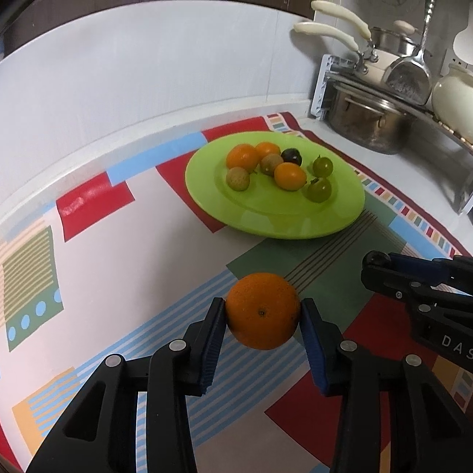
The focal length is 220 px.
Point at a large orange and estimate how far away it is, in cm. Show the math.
Location: (262, 306)
Opposite edges: (226, 311), (299, 311)
Span in the image = 299 − 226 = 73 px
Real span ≈ 3.6 cm
Depth = focal length × real span / span in the image = 220 × 3.6 / 73 = 10.8 cm
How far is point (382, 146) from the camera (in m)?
0.374
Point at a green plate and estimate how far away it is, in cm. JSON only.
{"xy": [266, 211], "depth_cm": 23.0}
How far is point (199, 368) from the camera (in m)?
0.066
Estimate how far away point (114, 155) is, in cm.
23.4
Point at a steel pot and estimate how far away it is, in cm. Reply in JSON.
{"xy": [365, 119], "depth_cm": 34.3}
